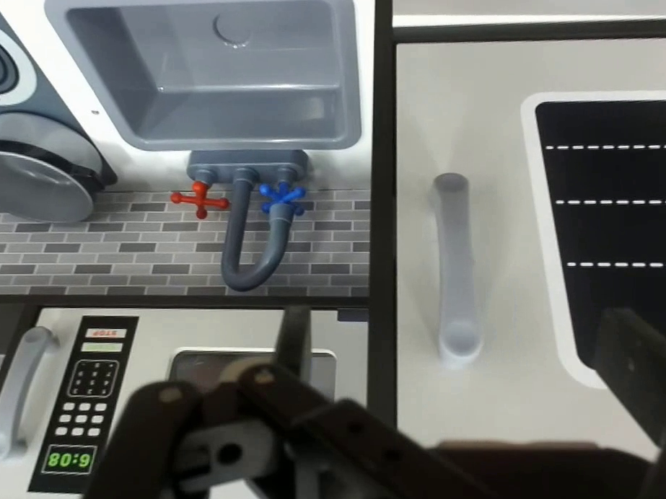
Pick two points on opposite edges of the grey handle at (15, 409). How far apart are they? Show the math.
Physical span ≈ 9.5 cm
Opposite edges: (0, 459), (42, 327)
Span in pixels = √((42 − 0)² + (459 − 327)²) = 139 px
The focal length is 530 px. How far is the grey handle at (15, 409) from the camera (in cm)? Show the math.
Distance = focal length × physical span ÷ span in pixels = 530 × 9.5 ÷ 139 = 36.2 cm
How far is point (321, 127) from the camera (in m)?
0.55
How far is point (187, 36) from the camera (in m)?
0.54
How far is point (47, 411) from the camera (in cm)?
39.7
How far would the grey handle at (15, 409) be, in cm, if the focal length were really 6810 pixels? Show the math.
Distance = focal length × physical span ÷ span in pixels = 6810 × 9.5 ÷ 139 = 465.4 cm
